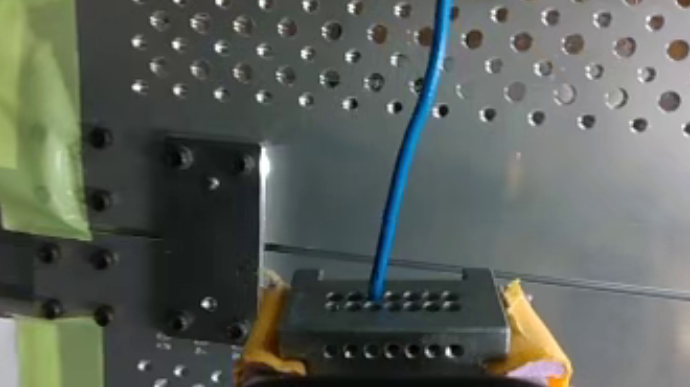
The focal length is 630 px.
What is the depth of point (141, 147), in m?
0.299
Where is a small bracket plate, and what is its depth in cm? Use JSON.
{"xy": [210, 197], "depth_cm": 29.3}
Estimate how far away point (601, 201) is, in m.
0.265
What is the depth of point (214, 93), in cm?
28.6
